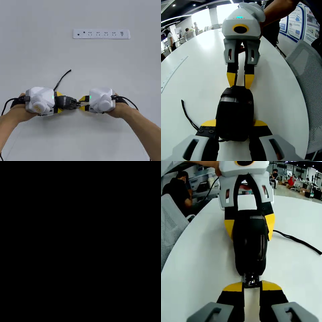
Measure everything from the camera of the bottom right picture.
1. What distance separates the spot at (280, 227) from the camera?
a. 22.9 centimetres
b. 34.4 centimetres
a
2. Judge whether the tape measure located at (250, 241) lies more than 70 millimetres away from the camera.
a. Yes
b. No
a
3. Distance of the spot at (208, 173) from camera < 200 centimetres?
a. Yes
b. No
a
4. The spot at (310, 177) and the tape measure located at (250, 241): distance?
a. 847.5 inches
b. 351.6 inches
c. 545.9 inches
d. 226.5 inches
d
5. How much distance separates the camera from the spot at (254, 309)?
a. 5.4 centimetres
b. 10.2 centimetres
b
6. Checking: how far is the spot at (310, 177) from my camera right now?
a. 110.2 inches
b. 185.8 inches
a
